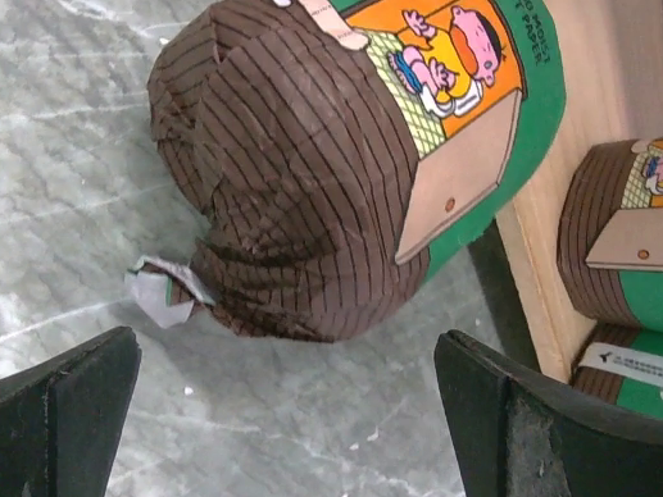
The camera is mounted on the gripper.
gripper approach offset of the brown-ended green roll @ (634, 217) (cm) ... 9.9
